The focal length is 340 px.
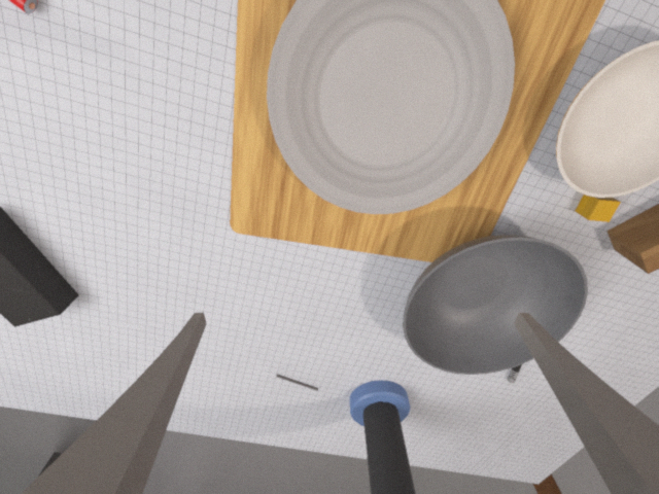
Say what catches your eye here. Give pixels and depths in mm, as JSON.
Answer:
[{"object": "box", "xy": [28, 279], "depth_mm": 354}, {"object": "block", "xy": [597, 208], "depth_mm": 335}, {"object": "battery", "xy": [514, 374], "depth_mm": 482}, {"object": "bowl", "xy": [489, 303], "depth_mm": 417}, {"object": "plate", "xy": [388, 97], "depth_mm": 294}]

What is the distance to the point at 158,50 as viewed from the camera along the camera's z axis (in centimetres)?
27.9

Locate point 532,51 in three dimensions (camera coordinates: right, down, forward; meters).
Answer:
(0.169, -0.163, 0.281)

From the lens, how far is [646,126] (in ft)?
1.015

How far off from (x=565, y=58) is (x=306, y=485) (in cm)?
266.6

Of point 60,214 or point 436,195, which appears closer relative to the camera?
point 436,195

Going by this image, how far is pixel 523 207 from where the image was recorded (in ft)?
1.174

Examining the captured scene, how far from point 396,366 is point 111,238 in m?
0.398

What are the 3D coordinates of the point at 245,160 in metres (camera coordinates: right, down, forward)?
(-0.081, -0.084, 0.324)

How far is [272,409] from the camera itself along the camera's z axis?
531 mm

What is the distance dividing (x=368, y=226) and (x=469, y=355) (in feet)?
0.681

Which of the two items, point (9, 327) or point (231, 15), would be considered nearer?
point (231, 15)

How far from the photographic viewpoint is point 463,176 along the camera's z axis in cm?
31.3

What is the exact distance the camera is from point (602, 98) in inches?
11.70

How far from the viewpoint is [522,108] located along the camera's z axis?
304 millimetres

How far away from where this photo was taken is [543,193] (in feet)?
1.149

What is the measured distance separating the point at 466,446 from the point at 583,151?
52.0cm
